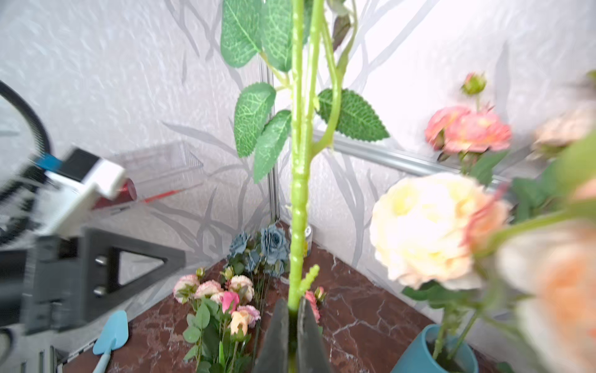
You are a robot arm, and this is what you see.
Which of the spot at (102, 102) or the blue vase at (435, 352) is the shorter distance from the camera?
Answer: the blue vase at (435, 352)
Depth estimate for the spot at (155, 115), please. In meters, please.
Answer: 0.527m
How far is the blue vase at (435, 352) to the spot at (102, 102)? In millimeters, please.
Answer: 759mm
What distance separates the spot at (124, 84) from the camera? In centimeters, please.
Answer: 46.5cm
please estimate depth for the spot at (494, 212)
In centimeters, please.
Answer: 11.9cm
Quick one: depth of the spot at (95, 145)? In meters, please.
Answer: 0.464m
